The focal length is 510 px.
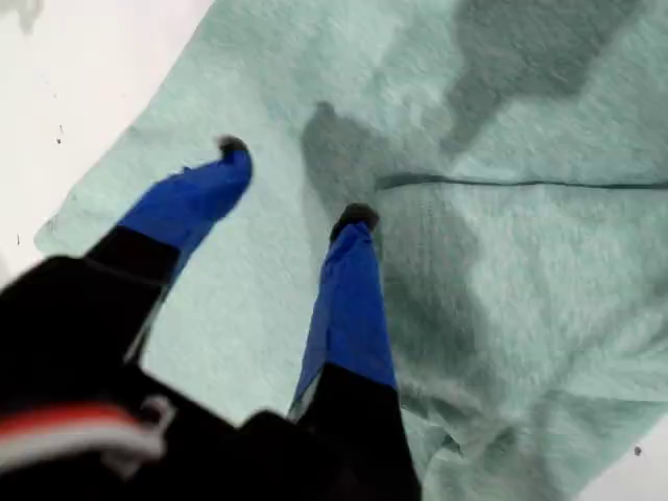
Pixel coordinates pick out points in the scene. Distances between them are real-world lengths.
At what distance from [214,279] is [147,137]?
0.077 metres

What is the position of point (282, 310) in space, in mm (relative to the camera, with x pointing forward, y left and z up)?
(235, 22, -27)

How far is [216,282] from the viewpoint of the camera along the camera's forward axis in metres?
0.250

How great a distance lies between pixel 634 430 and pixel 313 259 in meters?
0.132

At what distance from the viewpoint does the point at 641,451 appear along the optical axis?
6.92 inches

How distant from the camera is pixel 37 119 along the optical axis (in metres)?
0.296

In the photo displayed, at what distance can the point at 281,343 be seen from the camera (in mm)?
240

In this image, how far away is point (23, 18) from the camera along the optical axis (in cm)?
28.2

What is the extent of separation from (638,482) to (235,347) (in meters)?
0.174

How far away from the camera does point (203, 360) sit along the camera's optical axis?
0.870 feet

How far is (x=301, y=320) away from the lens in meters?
0.231

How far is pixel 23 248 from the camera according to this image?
326mm

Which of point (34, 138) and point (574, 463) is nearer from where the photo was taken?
point (574, 463)

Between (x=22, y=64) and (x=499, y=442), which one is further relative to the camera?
(x=22, y=64)

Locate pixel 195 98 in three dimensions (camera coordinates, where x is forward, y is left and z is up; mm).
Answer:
(231, 60, 69)

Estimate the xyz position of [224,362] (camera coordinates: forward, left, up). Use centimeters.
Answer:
(25.8, 5.3, -5.6)

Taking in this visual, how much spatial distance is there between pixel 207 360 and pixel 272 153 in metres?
0.115

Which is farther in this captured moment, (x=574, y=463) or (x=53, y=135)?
(x=53, y=135)

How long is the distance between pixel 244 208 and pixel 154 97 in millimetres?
70

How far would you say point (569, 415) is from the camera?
181 millimetres
